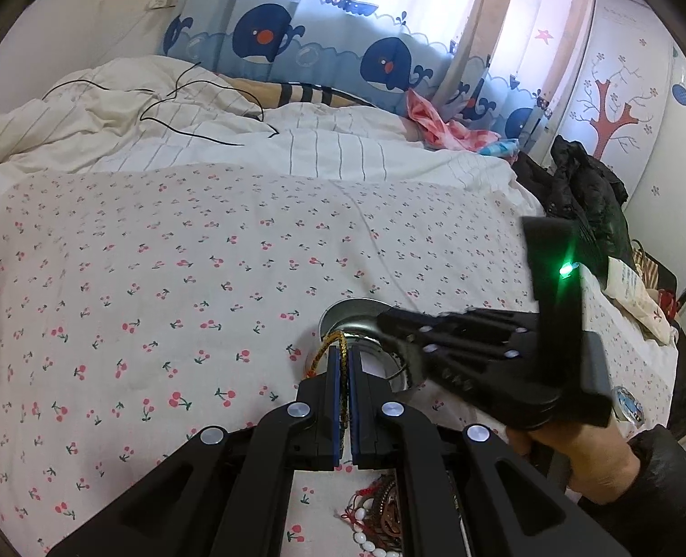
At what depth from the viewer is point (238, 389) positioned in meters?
0.189

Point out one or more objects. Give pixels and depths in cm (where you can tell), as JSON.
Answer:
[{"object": "gold cord bracelet", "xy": [326, 343]}, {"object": "tin", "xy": [340, 311], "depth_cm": 24.4}, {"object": "striped duvet", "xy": [295, 144], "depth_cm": 53.9}]

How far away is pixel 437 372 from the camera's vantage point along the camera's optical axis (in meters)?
0.137

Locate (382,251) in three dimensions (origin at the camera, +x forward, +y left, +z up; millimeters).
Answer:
(380, -54, 37)

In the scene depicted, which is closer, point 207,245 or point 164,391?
point 164,391

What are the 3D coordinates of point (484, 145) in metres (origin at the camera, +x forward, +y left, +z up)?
(0.909, -0.559, 0.531)

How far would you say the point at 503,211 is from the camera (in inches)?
25.77

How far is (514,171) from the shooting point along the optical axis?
91.5 cm

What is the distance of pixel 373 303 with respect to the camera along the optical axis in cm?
25.4

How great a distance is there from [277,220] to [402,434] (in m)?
0.342

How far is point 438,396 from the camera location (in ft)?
0.765

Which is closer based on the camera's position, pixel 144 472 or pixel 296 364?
pixel 144 472

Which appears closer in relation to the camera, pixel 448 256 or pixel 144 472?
pixel 144 472

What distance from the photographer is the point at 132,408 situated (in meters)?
0.145

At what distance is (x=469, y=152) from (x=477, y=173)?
0.434ft

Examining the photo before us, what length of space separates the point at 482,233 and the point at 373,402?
0.523 metres

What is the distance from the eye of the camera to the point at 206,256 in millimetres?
277

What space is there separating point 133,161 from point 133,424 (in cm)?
48.4
